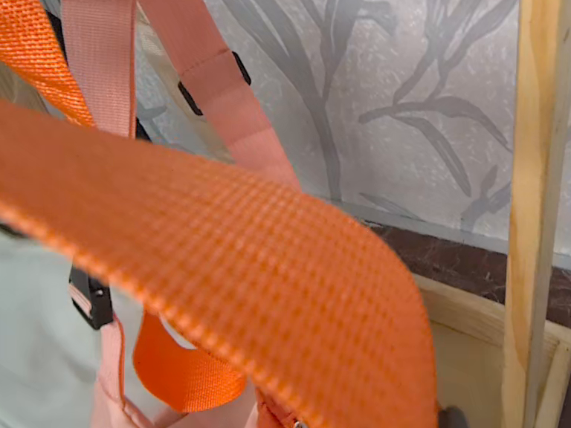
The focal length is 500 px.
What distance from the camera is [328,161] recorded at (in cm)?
72.9

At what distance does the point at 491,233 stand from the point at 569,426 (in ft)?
0.833

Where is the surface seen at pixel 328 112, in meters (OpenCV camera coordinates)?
(0.060, -0.127, 0.672)

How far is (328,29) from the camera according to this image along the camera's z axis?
58.7 centimetres

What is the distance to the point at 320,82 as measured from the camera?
0.648 meters

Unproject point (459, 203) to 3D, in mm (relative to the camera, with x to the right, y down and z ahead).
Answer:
(229, -12, 637)

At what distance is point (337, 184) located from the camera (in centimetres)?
74.9

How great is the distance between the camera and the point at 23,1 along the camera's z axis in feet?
0.586

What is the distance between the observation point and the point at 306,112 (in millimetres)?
695

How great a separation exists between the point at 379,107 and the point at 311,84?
0.097 meters

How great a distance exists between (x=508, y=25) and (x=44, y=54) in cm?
42.1

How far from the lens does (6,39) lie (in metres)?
0.187

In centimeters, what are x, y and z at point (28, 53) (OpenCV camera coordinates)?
(-8.0, -5.1, 18.8)

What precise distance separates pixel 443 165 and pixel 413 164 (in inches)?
1.72

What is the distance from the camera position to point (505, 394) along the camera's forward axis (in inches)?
12.75

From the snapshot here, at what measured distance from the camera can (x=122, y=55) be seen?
310 mm
